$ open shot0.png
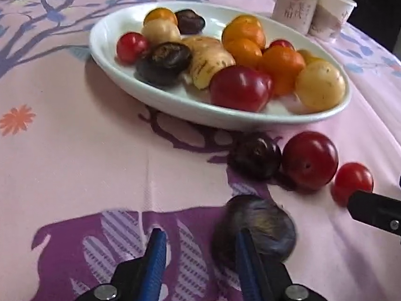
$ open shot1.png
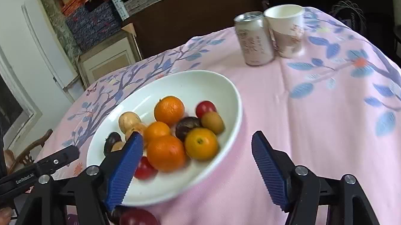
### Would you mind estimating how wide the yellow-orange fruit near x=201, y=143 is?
roughly 3.6 centimetres

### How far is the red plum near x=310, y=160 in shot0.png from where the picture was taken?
roughly 17.2 centimetres

